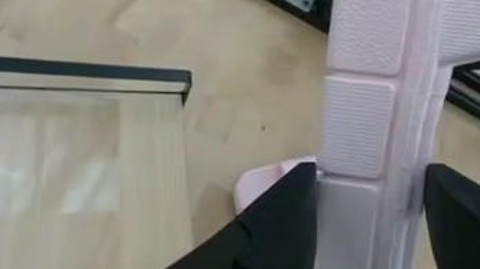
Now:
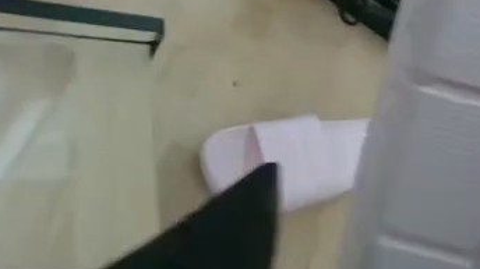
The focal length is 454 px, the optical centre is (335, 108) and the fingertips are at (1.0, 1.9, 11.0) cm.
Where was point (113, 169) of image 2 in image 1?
[153, 202]
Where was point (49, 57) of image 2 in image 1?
[97, 111]
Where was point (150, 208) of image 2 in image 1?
[184, 235]
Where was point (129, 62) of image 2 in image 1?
[163, 110]
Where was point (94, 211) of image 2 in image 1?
[137, 238]
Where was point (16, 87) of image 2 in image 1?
[71, 137]
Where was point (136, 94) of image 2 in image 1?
[170, 138]
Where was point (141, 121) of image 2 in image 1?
[175, 161]
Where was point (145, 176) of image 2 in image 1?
[180, 207]
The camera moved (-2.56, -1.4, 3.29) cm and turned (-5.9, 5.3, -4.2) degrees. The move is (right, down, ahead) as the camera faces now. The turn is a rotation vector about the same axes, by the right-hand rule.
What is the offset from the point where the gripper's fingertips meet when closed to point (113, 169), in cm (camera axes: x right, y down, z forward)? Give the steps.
Same point in image 1: (153, 202)
Lens distortion: small
With the camera's turn undone = (153, 202) rotated by (5.9, -5.3, 4.2) degrees = (100, 142)
Disparity in y = 142 − 169 = -27 px
Pixels from centre = 142 − 108 = 34 px
Depth = (focal length × move down − pixels from centre × move ahead) / disparity = (454 × (-1.4) − 34 × 3.29) / (-27) = (-635.6 − 111.86) / (-27) = -747.46 / (-27) = 27.7 cm
Right of the camera ≈ -13.7 cm
Down from the camera ≈ 3.7 cm
From the fingertips = (right, down, depth) − fingertips = (-13.7, 3.7, 27.7) − (1.0, 1.9, 11.0) = (-14.7, 1.8, 16.7) cm
Between the fingers? no
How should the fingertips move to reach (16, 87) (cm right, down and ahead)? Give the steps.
Same point in image 1: (71, 137)
Lens distortion: small
With the camera's turn undone = (71, 137) rotated by (5.9, -5.3, 4.2) degrees = (11, 68)
Disparity in y = 68 − 87 = -19 px
Pixels from centre = 68 − 108 = -40 px
Depth = (focal length × move down − pixels from centre × move ahead) / disparity = (454 × (-1.4) − (-40) × 3.29) / (-19) = (-635.6 − (-131.6)) / (-19) = -504 / (-19) = 26.5 cm
Right of the camera ≈ -18.9 cm
Down from the camera ≈ -1.3 cm
From the fingertips = (right, down, depth) − fingertips = (-18.9, -1.3, 26.5) − (1.0, 1.9, 11.0) = (-19.9, -3.2, 15.5) cm
Between the fingers? no
